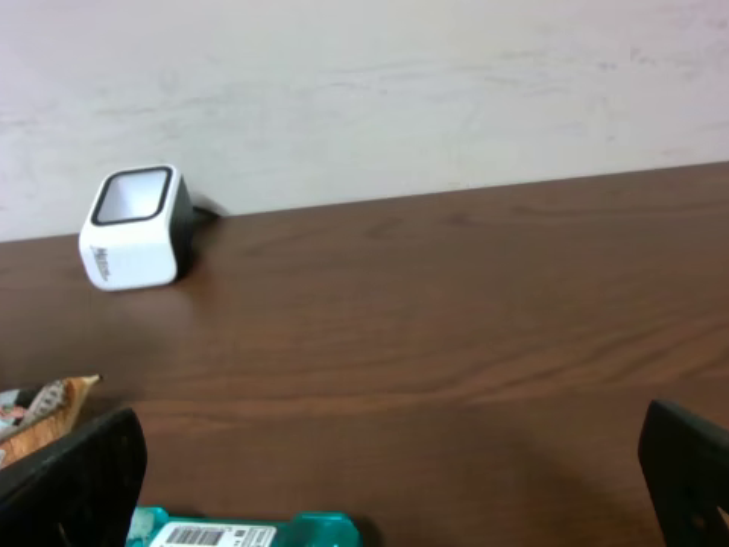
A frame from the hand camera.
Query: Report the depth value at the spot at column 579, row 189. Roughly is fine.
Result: The camera is 57 cm from the spot at column 579, row 189.
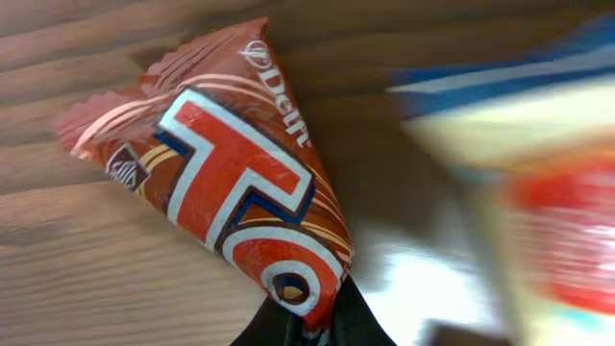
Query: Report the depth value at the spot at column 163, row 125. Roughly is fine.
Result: The camera is 7 cm from the spot at column 163, row 125.
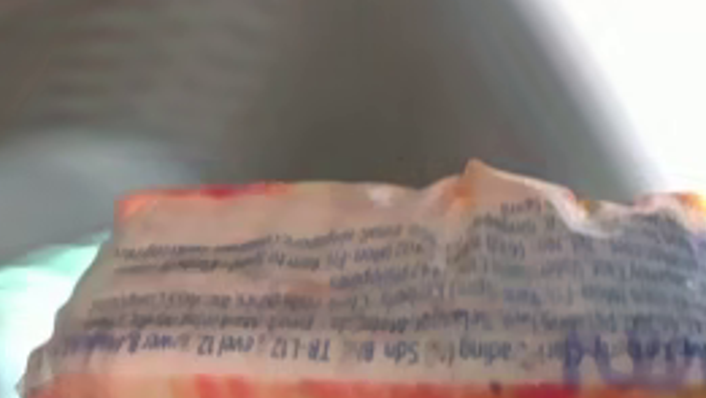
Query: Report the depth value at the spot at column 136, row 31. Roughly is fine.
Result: The camera is 37 cm from the spot at column 136, row 31.
